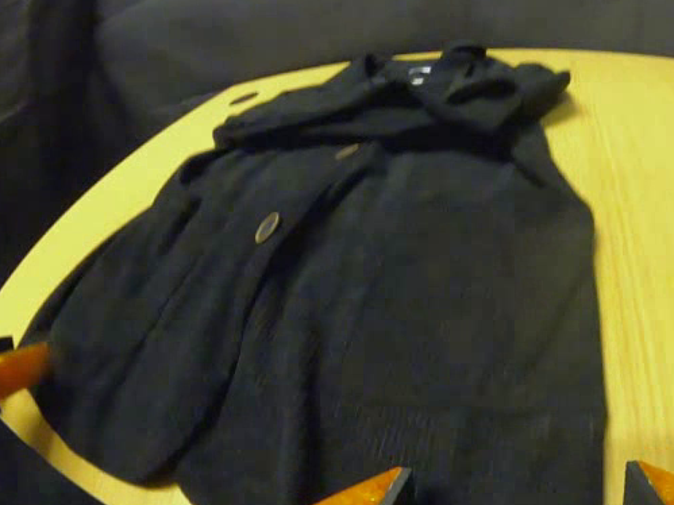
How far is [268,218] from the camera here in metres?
0.31

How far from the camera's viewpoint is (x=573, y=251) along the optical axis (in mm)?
210

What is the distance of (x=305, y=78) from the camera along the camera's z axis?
27.78 inches

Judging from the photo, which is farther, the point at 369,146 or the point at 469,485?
the point at 369,146

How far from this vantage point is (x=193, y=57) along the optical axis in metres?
0.86

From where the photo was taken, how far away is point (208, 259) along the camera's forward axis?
298 mm

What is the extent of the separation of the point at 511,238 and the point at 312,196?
0.14m

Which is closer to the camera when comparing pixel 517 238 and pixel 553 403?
pixel 553 403

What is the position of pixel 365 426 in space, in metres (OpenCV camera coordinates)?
(0.009, 0.081, 0.175)

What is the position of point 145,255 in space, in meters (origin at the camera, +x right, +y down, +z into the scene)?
(-0.161, -0.005, 0.342)

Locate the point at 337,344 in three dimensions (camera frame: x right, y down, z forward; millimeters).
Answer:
(-1, 50, 214)

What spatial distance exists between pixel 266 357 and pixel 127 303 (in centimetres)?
14.7

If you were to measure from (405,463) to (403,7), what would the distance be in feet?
2.52

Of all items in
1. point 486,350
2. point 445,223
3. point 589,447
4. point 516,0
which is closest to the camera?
point 589,447

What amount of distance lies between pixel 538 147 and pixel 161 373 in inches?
12.09

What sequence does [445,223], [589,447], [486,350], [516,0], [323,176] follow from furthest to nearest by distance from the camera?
[516,0], [323,176], [445,223], [486,350], [589,447]

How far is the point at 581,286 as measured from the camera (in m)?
0.19

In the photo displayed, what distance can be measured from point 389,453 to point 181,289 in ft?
0.61

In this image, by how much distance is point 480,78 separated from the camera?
1.114 ft

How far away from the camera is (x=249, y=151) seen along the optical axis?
0.44m

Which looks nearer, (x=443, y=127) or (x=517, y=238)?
(x=517, y=238)

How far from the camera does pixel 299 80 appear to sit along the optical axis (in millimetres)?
711

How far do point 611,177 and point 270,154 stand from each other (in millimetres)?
297
